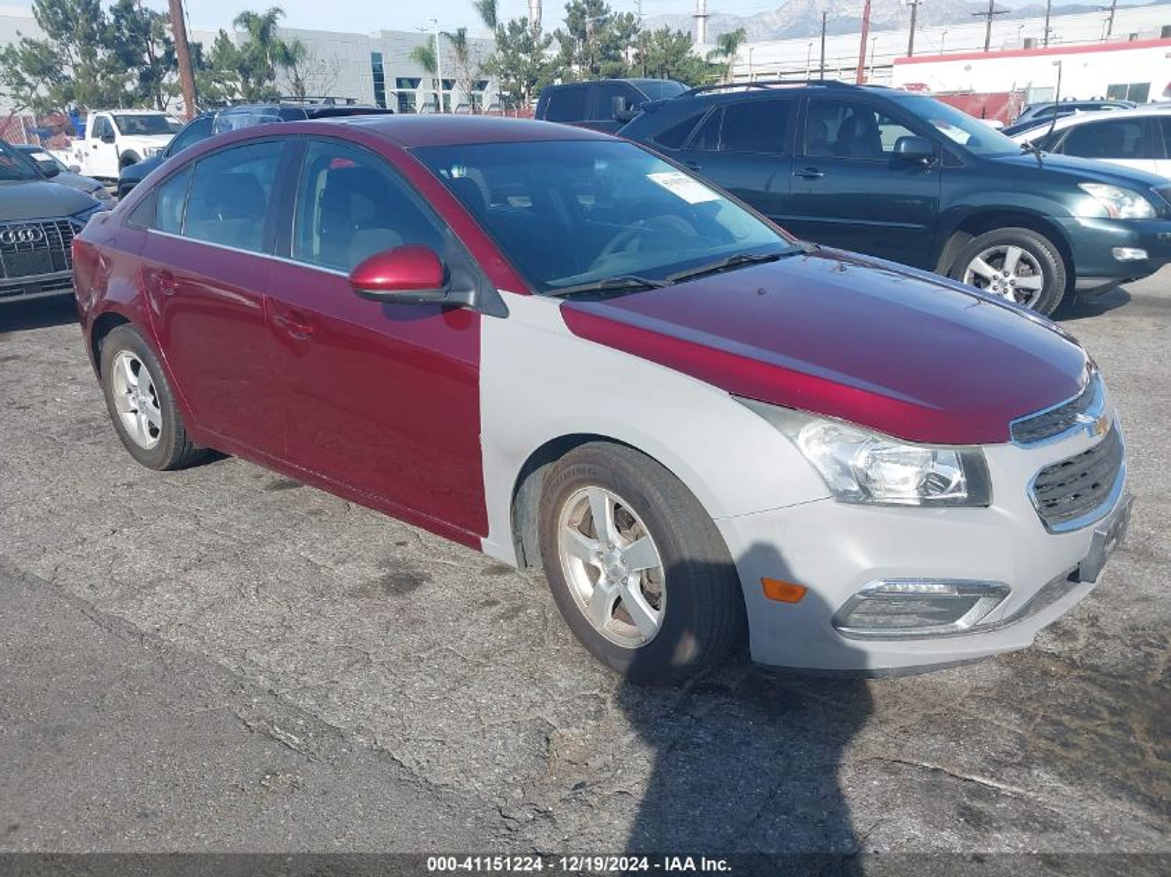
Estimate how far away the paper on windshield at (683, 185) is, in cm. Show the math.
Opposite edges: (647, 176), (719, 197)
True size ≈ 31.9 cm
Size in pixels = √((719 - 647)² + (197 - 176)²) = 75 px
Focal length ≈ 1000 px
Distance = focal length · true size / size in pixels = 1000 · 31.9 / 75 = 425.3 cm
